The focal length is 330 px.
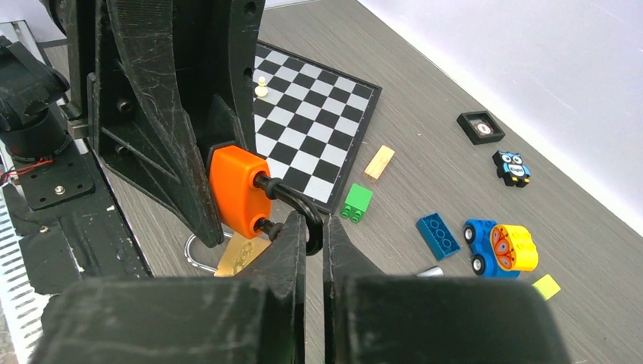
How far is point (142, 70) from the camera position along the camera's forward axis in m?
0.131

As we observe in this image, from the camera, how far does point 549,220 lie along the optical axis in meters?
0.558

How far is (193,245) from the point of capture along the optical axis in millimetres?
412

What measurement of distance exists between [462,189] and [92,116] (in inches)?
21.00

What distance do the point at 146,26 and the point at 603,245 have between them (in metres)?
0.710

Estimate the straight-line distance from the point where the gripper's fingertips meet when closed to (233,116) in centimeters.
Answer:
7.2

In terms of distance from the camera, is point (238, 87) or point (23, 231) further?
point (23, 231)

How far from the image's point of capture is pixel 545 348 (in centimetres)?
3.1

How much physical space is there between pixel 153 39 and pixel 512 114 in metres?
0.739

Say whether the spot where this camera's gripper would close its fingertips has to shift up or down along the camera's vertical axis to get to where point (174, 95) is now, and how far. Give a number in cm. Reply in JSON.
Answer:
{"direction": "up", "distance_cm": 5.5}

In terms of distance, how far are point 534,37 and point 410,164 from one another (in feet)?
1.139

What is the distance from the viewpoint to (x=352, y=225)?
0.475 meters

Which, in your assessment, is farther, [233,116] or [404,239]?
[404,239]

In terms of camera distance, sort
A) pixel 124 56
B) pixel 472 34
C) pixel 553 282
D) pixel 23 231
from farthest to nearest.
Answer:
pixel 472 34
pixel 553 282
pixel 23 231
pixel 124 56

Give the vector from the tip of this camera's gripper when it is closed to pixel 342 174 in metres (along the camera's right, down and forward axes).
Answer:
(0.032, -0.031, 0.349)

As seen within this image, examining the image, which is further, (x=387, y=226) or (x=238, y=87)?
(x=387, y=226)

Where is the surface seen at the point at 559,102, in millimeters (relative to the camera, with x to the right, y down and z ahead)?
(452, -154, 622)

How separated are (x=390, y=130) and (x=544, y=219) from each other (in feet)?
1.001

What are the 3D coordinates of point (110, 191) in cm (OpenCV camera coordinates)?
(-28.5, 1.1, 43.5)

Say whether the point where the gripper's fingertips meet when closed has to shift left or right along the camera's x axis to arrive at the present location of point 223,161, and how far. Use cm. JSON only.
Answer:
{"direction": "left", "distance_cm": 4.5}

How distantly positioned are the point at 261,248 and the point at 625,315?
541 mm

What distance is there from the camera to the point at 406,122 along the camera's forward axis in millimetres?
628

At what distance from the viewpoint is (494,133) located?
644mm

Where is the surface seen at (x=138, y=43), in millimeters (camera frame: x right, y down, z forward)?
(-71, -54, 125)

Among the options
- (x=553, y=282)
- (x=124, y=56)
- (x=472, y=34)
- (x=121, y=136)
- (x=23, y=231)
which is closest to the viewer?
(x=124, y=56)

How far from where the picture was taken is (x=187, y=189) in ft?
0.521

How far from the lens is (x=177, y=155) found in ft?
0.493
